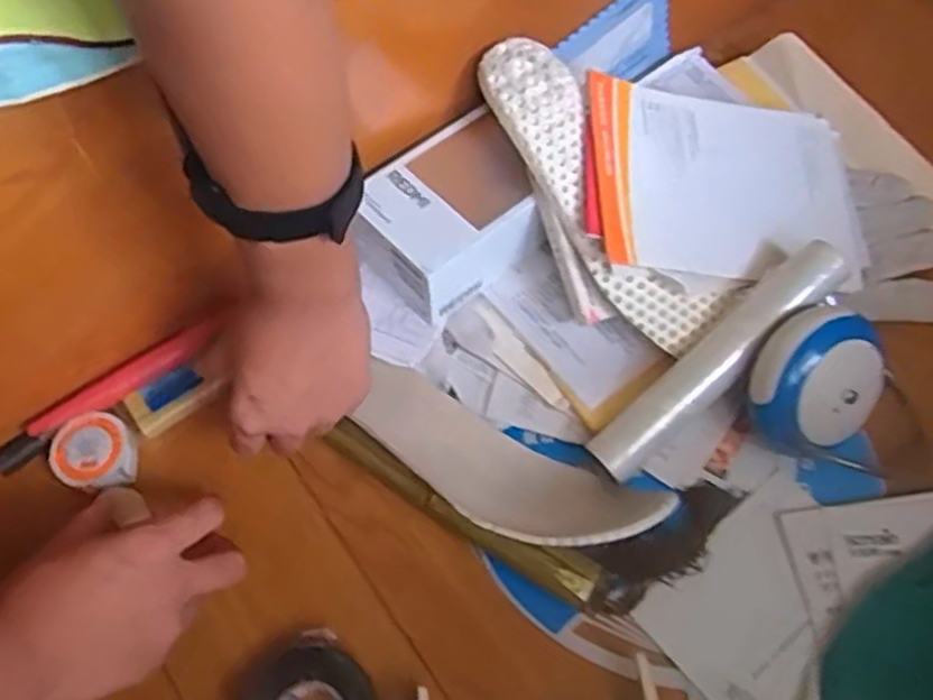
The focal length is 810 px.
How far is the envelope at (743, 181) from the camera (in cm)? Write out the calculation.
Edge pixels: (595, 168), (852, 202)
Physical size ≈ 18.3 cm
Apparent size = √((852 - 595)² + (202 - 168)²) = 259 px
Depth = focal length · physical size / apparent size = 810 · 18.3 / 259 = 57.2 cm
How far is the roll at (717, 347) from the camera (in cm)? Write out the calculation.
Edge pixels: (604, 467), (836, 249)
Physical size ≈ 20.9 cm
Apparent size = √((836 - 604)² + (467 - 249)²) = 318 px
Depth = focal length · physical size / apparent size = 810 · 20.9 / 318 = 53.2 cm
